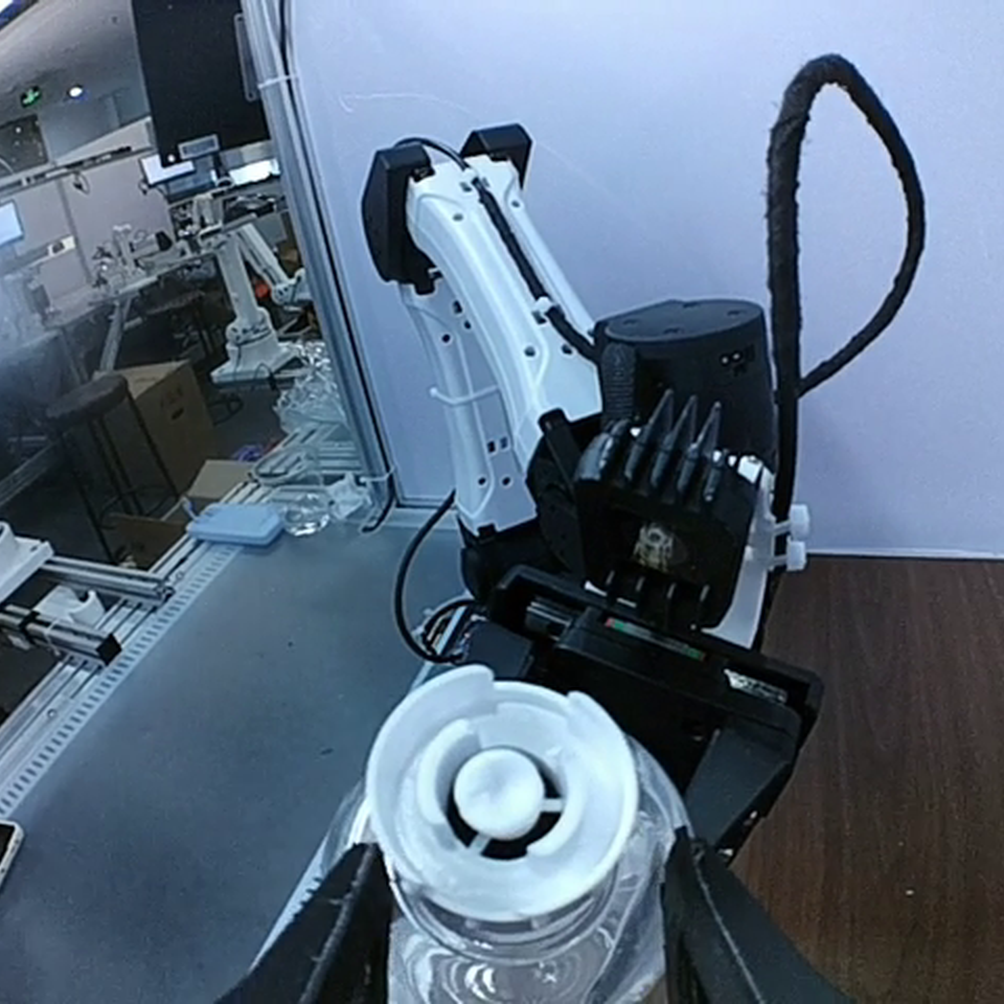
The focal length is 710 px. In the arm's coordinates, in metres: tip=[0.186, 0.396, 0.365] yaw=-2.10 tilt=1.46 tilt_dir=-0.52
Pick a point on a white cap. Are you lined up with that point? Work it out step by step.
White cap: pixel (532, 764)
Going straight down, the gripper lands at: (527, 877)
Error right in the picture ≈ 0.004 m
Error up in the picture ≈ 0.006 m
Picture right, in the arm's axes = (cos(yaw), sin(yaw)) = (cos(-2.10), sin(-2.10)) = (-0.505, -0.863)
Picture up, in the arm's axes = (-sin(yaw), cos(yaw)) = (0.863, -0.505)
Move = error right · picture right + error up · picture up = 0.004 · (-0.505, -0.863) + 0.006 · (0.863, -0.505) = (0.003, -0.006) m
Target = tip + move = (0.186, 0.396) + (0.003, -0.006) = (0.189, 0.390) m
Distance to move = √(0.003² + (-0.006)²) = 0.007 m
Lined up (within 0.02 m)? 0.007 < 0.02, so yes
